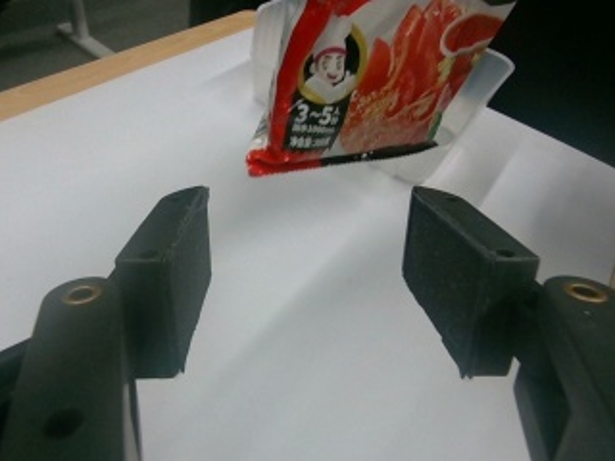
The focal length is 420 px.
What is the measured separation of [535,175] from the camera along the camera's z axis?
46.4 centimetres

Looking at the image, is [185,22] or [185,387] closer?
[185,387]

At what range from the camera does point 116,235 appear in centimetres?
31.1

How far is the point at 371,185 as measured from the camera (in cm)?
40.5

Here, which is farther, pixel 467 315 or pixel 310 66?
pixel 310 66

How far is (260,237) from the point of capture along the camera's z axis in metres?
0.336

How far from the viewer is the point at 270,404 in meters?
0.253

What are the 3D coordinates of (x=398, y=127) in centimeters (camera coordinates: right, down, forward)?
(5.6, -6.4, 26.3)

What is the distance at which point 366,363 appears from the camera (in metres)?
0.283

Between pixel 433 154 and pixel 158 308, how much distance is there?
35.0cm

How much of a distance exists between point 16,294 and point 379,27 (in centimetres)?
27.5

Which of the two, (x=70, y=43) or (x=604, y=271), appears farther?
(x=70, y=43)

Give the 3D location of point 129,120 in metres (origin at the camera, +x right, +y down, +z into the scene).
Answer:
(-0.177, -0.110, 0.403)

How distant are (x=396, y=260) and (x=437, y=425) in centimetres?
12.8

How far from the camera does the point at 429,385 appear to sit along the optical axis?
0.927ft

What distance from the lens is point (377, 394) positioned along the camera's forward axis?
0.271 metres

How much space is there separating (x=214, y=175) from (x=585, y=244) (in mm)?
352
